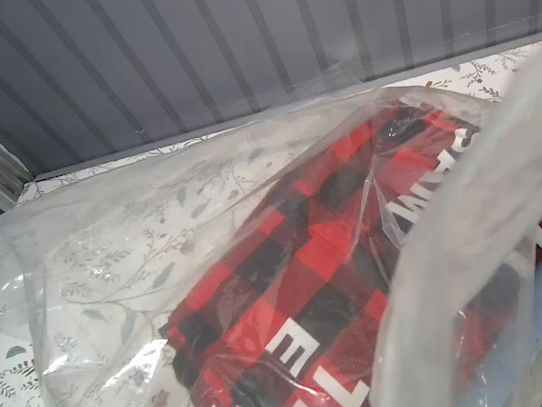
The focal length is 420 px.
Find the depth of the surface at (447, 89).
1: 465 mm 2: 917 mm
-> 1: 465 mm
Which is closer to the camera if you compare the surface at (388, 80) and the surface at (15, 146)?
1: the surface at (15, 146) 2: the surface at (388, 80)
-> 2: the surface at (388, 80)
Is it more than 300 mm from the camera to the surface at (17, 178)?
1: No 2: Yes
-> 2: Yes
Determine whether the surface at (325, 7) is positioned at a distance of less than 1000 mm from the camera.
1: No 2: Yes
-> 2: Yes
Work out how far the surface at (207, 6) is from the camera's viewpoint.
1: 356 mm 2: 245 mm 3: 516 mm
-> 3: 516 mm
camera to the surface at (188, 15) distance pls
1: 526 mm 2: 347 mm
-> 1: 526 mm
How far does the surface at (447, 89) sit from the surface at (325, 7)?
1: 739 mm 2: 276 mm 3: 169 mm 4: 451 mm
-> 3: 169 mm
